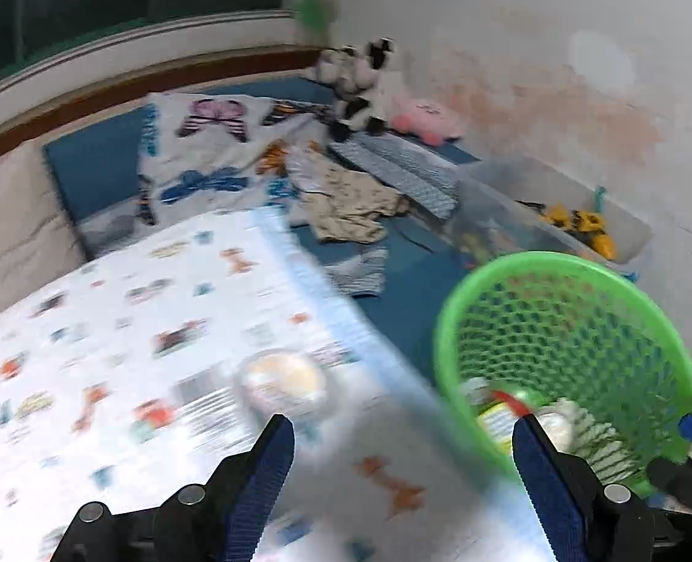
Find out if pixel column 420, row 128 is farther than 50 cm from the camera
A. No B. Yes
B
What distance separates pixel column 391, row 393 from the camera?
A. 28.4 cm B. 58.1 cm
A
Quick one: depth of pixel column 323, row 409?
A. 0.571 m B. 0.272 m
B
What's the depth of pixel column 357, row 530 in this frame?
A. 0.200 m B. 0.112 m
A
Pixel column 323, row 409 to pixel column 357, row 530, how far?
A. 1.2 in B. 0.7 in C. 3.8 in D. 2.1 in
C
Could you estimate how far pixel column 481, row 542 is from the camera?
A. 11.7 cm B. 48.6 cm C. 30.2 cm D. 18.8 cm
D
